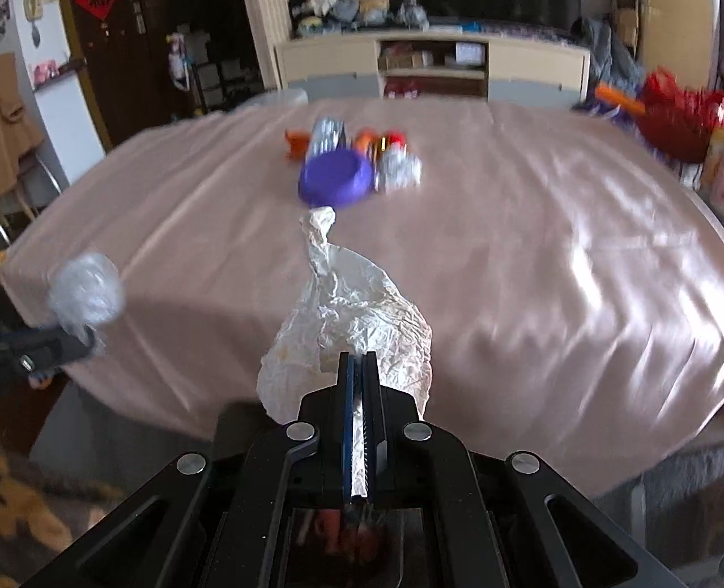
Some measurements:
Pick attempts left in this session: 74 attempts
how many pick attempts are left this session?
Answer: There are 74 attempts left.
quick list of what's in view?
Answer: covered table, crumpled paper, purple round item, cabinet, gripper
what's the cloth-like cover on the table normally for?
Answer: protecting the tabletop
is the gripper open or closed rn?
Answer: It looks closed, or very nearly so.
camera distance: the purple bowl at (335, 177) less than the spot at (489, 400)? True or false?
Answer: False
